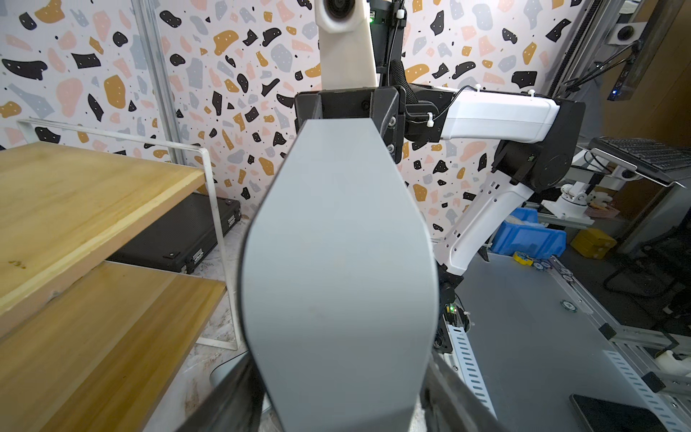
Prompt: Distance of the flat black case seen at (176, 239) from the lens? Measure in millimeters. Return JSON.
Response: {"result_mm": 584}

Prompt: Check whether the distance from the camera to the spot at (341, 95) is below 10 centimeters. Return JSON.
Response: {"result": false}

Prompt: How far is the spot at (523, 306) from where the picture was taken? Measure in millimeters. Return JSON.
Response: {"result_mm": 644}

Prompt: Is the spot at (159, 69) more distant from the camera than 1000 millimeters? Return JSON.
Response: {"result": false}

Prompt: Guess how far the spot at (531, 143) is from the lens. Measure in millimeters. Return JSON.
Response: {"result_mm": 386}

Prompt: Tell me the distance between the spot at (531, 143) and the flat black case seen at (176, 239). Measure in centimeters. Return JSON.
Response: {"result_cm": 74.5}

